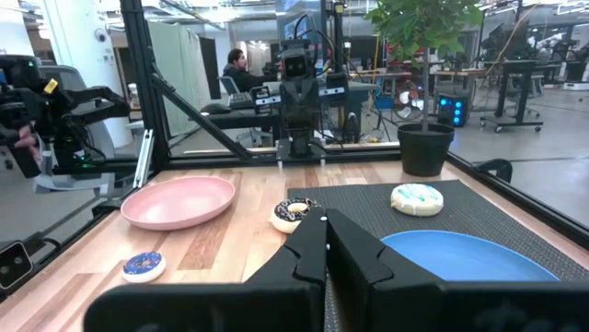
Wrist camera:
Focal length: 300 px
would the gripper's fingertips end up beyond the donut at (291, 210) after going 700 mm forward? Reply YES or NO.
YES.
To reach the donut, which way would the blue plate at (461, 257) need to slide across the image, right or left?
Left.
